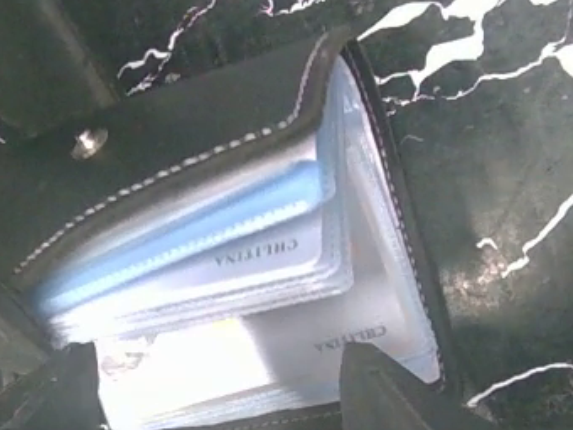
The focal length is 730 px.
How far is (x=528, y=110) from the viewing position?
169mm

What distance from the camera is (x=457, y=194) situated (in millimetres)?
176

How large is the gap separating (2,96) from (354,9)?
9.6 cm

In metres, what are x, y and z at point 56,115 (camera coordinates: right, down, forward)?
(-0.061, -0.026, 0.192)

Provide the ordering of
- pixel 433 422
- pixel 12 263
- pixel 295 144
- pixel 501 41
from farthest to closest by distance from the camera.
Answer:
pixel 501 41
pixel 12 263
pixel 295 144
pixel 433 422

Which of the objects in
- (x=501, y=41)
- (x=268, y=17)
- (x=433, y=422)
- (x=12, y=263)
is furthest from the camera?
(x=268, y=17)

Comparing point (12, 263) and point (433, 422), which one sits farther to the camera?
point (12, 263)

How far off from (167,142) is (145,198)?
0.47 inches

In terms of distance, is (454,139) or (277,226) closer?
(277,226)

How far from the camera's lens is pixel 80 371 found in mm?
132

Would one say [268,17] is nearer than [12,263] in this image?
No

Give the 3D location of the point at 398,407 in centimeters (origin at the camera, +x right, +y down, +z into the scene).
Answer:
(1.6, 2.7, 10.3)

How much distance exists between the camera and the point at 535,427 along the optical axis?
16.6 centimetres

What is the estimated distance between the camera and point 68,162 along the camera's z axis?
15.0 cm

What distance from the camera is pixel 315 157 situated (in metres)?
0.120

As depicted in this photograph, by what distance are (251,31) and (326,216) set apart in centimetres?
9.5

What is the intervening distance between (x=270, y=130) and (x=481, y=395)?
91 mm

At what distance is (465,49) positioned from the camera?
0.580 feet

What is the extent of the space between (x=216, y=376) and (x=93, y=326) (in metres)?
0.030

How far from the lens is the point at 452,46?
178 mm

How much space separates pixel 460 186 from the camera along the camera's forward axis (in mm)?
176

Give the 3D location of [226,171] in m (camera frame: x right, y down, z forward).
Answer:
(-0.010, -0.007, 0.121)

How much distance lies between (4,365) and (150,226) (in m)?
0.054
